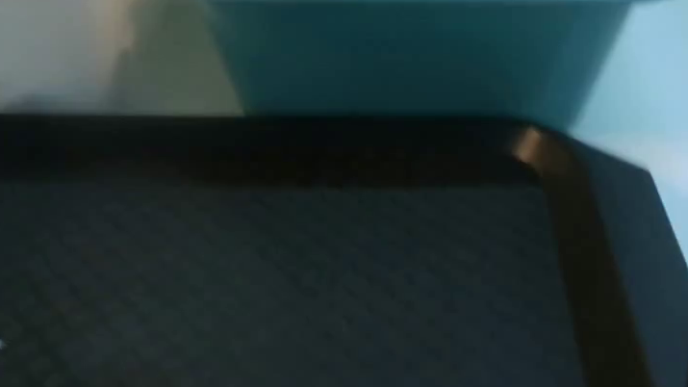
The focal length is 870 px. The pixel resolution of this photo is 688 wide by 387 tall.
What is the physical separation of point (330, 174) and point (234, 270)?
7.3 cm

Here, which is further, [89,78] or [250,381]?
[89,78]

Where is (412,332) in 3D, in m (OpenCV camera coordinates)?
(0.025, 0.051, 0.321)

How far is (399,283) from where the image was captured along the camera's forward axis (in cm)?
34.2

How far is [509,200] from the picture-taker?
38.2 centimetres

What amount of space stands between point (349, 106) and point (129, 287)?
13.5 cm

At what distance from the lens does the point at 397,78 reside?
1.320 feet

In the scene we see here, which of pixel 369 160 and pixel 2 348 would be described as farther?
pixel 369 160

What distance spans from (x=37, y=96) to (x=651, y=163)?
29.6 centimetres

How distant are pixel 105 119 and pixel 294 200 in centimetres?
10.5

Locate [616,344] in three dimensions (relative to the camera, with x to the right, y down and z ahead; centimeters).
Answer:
(9.3, 5.2, 29.3)

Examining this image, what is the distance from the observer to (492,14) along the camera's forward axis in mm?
363

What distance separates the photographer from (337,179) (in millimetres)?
400

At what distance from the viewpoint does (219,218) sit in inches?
15.00

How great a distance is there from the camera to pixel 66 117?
43.0cm

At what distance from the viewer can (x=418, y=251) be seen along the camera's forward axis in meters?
0.36

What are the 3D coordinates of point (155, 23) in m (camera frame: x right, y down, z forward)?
(-0.093, -0.085, 0.445)

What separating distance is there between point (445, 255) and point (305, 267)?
0.185 feet

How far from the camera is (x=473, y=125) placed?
16.18 inches

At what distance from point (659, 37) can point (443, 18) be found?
21.0cm
